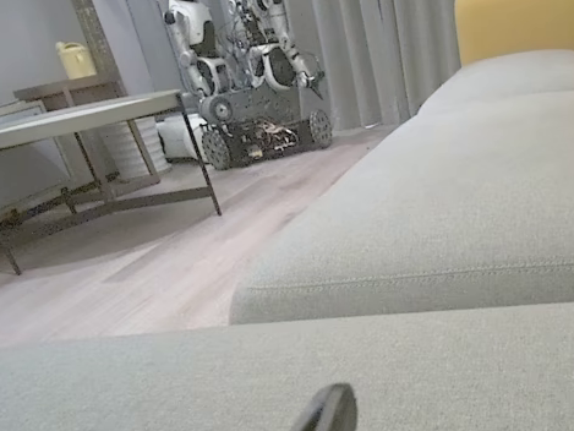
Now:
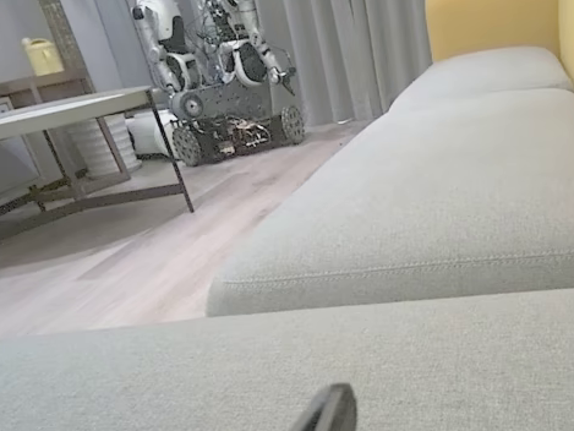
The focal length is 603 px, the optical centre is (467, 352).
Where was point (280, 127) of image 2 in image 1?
[309, 131]
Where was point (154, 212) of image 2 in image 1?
[183, 215]
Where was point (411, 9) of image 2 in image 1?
[441, 13]
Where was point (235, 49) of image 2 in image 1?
[265, 53]
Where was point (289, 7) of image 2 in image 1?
[319, 12]
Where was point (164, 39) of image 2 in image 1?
[195, 44]
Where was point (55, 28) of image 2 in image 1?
[88, 33]
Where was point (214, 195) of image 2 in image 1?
[242, 198]
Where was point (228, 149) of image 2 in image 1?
[256, 153]
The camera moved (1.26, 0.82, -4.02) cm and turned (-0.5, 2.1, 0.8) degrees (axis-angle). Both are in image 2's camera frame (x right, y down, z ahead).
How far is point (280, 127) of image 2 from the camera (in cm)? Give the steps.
In image 1: (309, 131)
Lens distortion: small
Without the rotation = (309, 131) rotated by (0.5, -2.1, -0.8) degrees = (281, 125)
Shift in y = 125 − 127 = -2 px, too small to triangulate
Estimated depth ≈ 332.9 cm
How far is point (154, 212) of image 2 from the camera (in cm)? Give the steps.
In image 1: (183, 215)
Lens distortion: small
Without the rotation = (183, 215) rotated by (0.5, -2.1, -0.8) degrees = (153, 211)
Shift in x = 153 − 154 = -1 px, too small to triangulate
Estimated depth ≈ 247.9 cm
